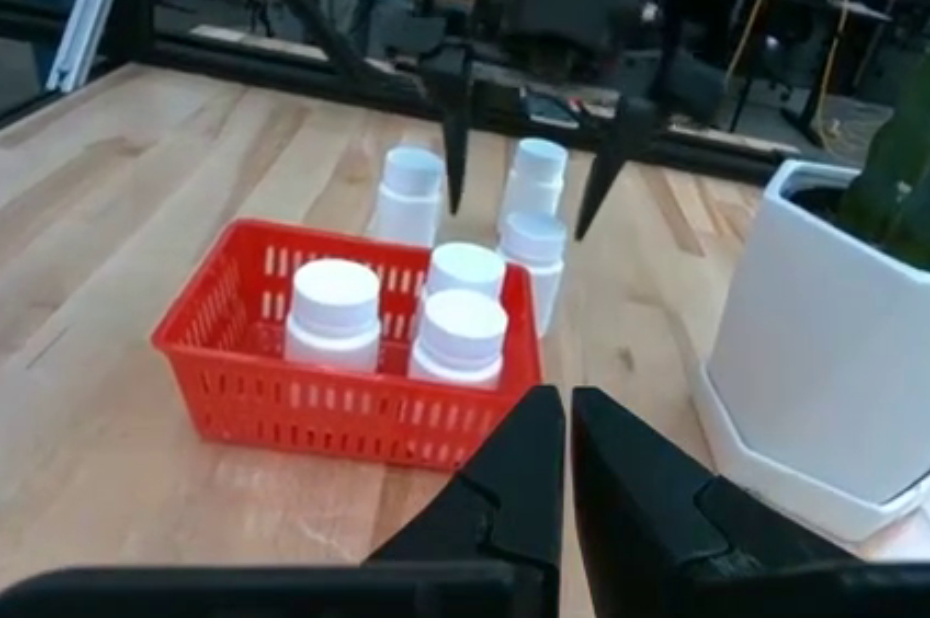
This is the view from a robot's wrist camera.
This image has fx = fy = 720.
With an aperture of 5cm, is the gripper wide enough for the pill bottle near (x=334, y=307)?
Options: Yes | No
Yes
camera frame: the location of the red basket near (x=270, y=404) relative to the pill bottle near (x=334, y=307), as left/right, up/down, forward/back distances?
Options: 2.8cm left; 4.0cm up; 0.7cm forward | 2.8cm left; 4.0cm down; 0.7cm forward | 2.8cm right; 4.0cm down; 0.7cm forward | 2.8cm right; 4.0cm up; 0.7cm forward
2.8cm left; 4.0cm down; 0.7cm forward
